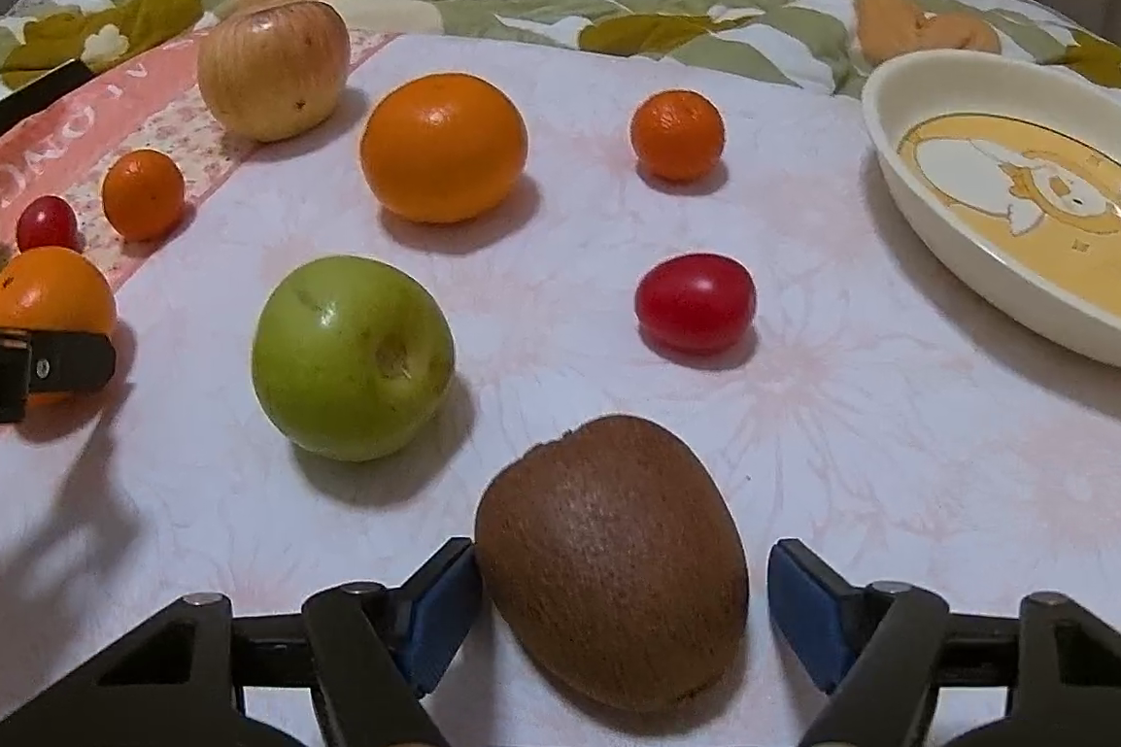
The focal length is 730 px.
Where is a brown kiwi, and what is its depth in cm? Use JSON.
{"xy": [607, 539], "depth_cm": 13.6}
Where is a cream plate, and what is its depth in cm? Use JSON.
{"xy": [1087, 223], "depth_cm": 26.2}
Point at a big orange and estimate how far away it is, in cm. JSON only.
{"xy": [445, 145], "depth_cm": 22.6}
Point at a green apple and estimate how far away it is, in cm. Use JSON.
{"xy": [354, 347], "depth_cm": 16.1}
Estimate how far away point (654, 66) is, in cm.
34.2
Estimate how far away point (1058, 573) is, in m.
0.17
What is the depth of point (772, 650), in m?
0.16
